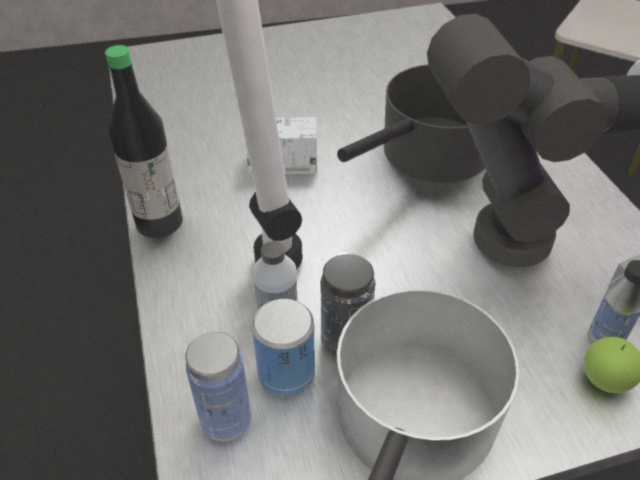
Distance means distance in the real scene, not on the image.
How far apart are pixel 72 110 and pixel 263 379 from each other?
229.5cm

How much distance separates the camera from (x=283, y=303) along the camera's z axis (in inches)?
30.86

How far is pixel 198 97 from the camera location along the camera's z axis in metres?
1.306

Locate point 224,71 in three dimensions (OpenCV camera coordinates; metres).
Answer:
(-0.203, -0.358, 1.377)

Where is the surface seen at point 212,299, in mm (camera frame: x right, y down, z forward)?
(-154, 85, 932)

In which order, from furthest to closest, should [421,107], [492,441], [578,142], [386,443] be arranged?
[421,107], [578,142], [492,441], [386,443]

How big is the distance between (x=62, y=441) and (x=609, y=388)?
1.389m

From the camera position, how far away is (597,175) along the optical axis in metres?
1.125

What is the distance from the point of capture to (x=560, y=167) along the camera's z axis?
44.94 inches

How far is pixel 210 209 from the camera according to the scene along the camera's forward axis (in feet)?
3.505

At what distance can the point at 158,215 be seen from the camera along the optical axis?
99.1cm

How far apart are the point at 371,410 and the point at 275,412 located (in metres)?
0.119

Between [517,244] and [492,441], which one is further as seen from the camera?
[517,244]

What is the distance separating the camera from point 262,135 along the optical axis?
2.598 ft

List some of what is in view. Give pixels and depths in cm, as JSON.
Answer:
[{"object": "can", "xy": [284, 347], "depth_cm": 74.2}]

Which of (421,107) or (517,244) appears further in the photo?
(421,107)

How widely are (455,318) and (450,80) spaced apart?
0.943 ft

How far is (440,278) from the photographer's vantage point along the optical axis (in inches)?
37.72
